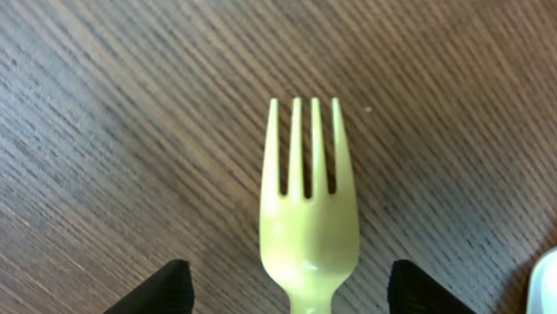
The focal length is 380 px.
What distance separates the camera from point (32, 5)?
0.096 metres

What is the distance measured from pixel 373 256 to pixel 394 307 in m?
0.021

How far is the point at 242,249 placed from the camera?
4.47 inches

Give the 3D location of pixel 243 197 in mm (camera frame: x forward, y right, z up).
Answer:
(108, -10, -11)

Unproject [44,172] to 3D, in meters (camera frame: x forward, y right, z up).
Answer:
(0.109, -0.065, -0.004)

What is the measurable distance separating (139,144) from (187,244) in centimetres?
3.2

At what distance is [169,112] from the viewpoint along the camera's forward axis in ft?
0.336

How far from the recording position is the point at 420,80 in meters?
0.096

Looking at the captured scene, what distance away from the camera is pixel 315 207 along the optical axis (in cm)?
10.0

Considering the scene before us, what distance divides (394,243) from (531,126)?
0.160ft

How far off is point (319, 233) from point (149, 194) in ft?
0.160

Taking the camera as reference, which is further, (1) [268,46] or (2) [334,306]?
(2) [334,306]

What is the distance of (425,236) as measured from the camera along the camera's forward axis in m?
0.109

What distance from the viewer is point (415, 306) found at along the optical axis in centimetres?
7.6

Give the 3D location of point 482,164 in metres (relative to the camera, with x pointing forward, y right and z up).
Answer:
(0.102, 0.056, -0.002)

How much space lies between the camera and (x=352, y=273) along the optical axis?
0.114 metres

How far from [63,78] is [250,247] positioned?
0.068 m

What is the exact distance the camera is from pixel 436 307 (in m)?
0.068

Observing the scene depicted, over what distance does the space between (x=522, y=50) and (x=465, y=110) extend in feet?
0.066

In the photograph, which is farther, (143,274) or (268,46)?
(143,274)
